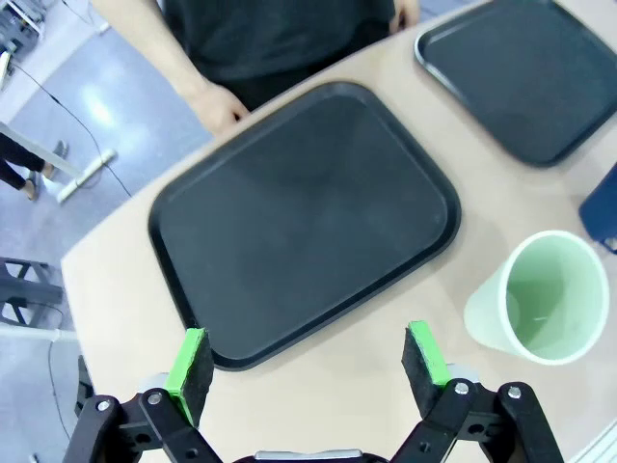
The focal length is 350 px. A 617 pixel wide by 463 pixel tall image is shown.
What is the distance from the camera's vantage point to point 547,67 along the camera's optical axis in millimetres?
384

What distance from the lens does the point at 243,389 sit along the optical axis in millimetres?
369

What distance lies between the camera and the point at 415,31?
0.450 metres

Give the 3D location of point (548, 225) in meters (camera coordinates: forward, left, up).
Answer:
(0.338, -0.278, 0.014)

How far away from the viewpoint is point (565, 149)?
0.348 metres

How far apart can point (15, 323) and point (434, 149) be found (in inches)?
77.17

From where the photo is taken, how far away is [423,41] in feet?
1.416

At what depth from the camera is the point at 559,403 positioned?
0.283 meters

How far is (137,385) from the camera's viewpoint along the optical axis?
0.396 meters

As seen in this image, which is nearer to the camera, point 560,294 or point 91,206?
point 560,294

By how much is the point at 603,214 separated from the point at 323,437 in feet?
1.273

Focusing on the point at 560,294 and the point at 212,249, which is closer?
the point at 560,294

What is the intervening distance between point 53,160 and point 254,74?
164.8 cm

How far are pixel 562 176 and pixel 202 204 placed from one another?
0.462m

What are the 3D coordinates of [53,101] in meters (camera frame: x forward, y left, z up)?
(2.064, 1.995, 1.062)

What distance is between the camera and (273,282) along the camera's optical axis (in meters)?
0.390

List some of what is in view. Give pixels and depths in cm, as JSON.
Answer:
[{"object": "tumbler", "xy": [540, 300], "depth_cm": 27.3}]

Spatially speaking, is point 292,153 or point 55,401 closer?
point 292,153
